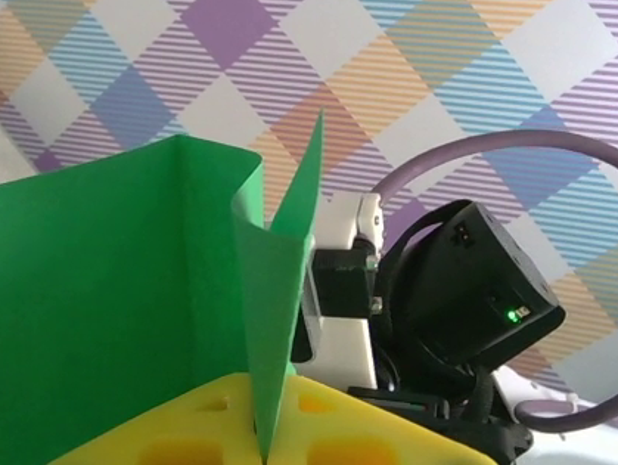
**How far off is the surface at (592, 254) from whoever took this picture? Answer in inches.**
Close to 28.2 in.

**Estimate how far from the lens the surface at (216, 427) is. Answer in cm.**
I'd say 7.4 cm.

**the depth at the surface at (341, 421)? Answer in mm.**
Looks like 76 mm.

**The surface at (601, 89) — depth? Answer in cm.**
65.1 cm from the camera.

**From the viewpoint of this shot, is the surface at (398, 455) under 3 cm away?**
no

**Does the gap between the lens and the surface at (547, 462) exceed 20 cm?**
yes

